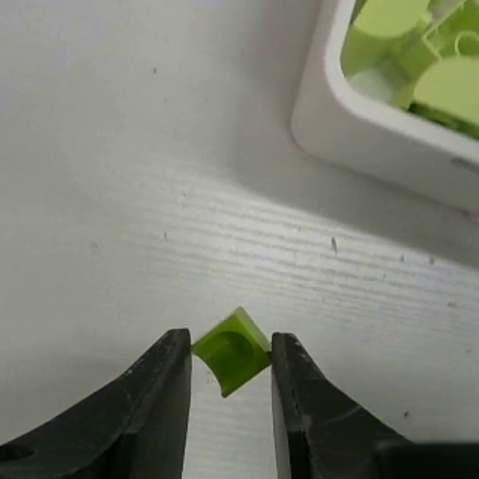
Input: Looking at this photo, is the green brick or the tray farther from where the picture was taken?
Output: tray
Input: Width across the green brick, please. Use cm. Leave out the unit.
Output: 1.6
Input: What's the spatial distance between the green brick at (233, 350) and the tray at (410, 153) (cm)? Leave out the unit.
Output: 9.1
